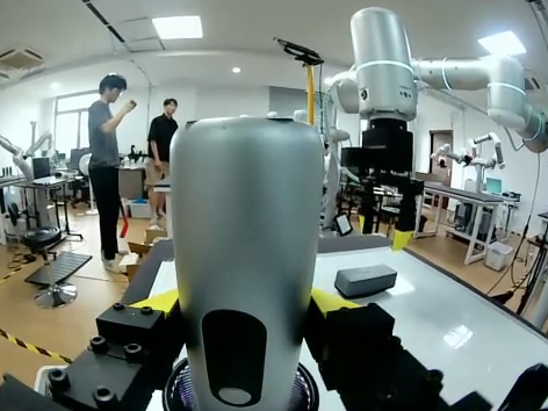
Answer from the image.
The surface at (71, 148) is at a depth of 4.06 m.
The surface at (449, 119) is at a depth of 4.91 m.
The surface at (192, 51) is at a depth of 3.09 m.
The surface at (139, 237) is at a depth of 2.51 m.
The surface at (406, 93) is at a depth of 0.30 m.
